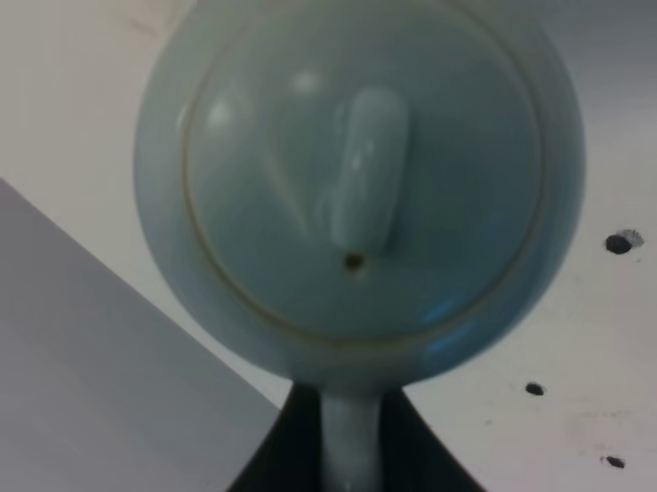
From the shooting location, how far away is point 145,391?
45.7cm

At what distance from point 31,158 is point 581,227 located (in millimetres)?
264

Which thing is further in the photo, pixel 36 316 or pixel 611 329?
pixel 36 316

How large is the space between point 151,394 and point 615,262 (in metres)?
0.35

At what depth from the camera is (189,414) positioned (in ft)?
1.52

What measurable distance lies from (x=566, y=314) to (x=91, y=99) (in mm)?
212

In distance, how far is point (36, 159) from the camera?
12.65 inches

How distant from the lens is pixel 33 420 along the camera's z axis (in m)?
0.43

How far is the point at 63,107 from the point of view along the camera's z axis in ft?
0.91

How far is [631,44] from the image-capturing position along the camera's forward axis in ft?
0.52

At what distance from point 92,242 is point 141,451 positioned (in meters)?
0.18

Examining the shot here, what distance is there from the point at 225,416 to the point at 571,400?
0.27m

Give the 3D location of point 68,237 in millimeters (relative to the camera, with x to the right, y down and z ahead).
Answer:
(-153, -4, 371)

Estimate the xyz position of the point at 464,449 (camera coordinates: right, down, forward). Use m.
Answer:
(0.081, 0.122, 0.371)

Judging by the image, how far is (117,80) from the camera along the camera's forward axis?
24.8 centimetres

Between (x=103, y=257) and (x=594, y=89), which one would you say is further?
(x=103, y=257)

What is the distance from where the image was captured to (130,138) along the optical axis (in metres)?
0.27

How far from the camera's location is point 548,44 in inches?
6.57

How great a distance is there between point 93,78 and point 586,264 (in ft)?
0.66

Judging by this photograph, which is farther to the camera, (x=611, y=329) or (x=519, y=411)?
(x=519, y=411)

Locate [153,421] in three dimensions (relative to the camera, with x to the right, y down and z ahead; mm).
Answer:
(-127, 130, 458)

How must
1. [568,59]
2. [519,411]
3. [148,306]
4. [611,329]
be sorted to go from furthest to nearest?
[148,306] > [519,411] > [611,329] > [568,59]

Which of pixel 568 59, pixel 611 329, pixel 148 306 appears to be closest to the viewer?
pixel 568 59
